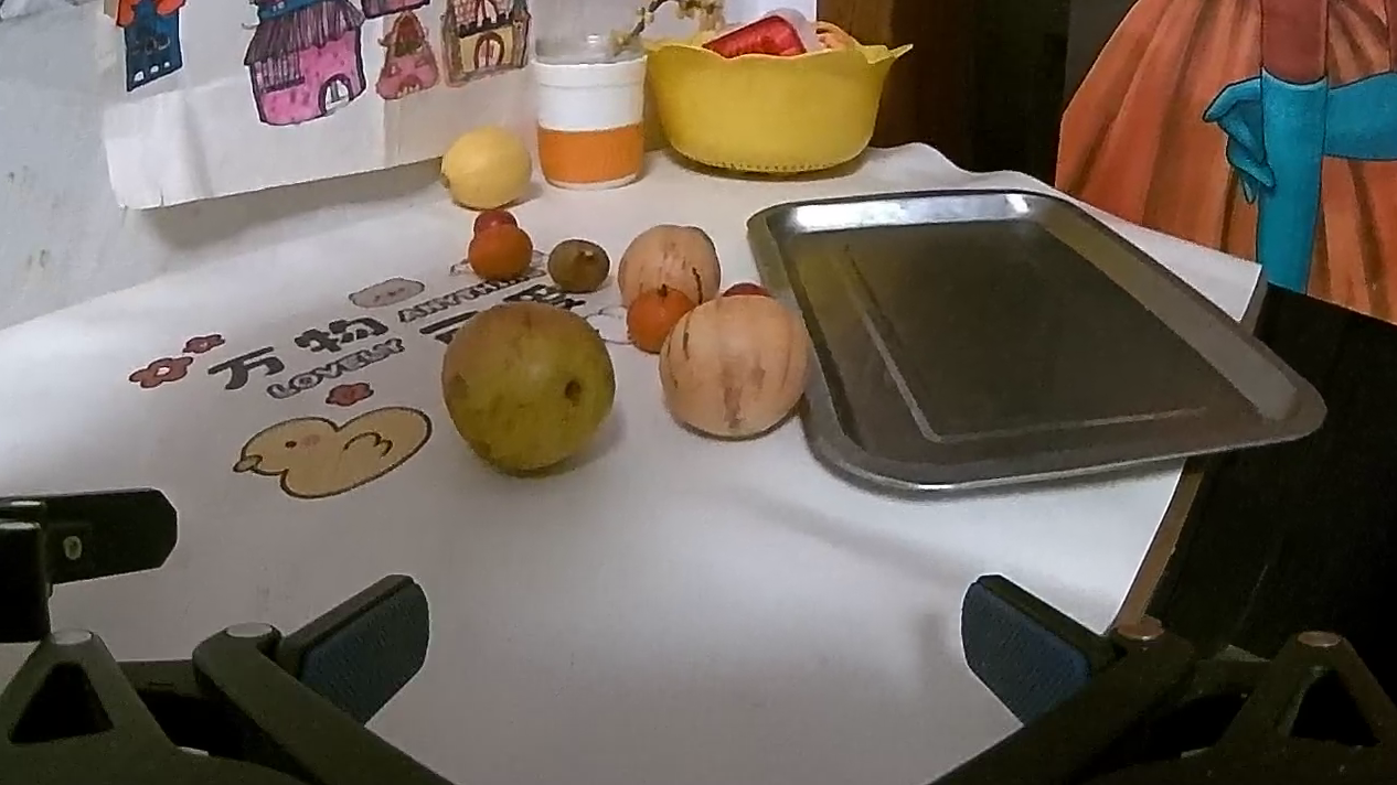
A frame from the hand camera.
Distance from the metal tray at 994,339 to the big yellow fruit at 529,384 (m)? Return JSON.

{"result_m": 0.211}

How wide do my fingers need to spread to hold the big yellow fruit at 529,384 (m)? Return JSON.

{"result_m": 0.051}

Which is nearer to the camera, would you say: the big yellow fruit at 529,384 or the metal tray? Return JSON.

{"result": "big yellow fruit"}

